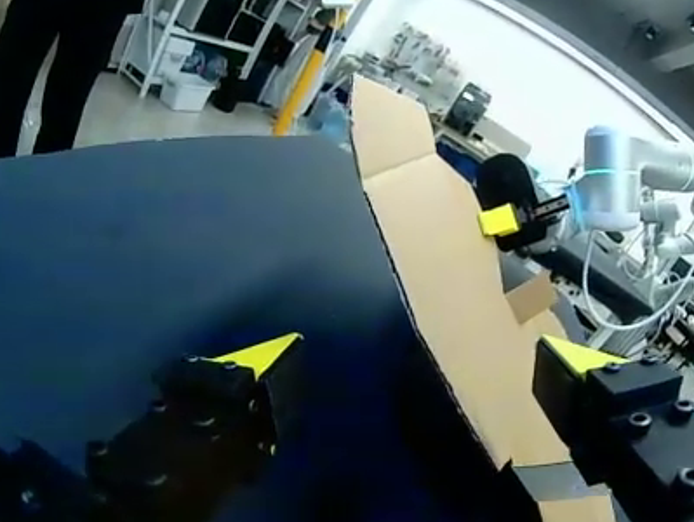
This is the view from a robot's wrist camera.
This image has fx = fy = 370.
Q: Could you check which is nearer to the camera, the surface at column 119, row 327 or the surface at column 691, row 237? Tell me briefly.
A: The surface at column 119, row 327, I think.
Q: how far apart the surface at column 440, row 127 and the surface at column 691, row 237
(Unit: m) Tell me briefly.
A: I get 3.47 meters.
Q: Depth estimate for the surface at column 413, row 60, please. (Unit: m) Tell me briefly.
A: Around 4.43 meters.
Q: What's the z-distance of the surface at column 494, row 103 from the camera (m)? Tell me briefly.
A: Roughly 4.19 meters.
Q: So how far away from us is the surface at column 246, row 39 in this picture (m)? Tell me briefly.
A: It's roughly 3.08 meters from the lens.
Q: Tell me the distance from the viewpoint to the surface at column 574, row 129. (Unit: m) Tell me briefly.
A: Roughly 3.88 meters.
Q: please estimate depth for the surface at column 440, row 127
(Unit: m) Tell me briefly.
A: It's 4.09 meters away.
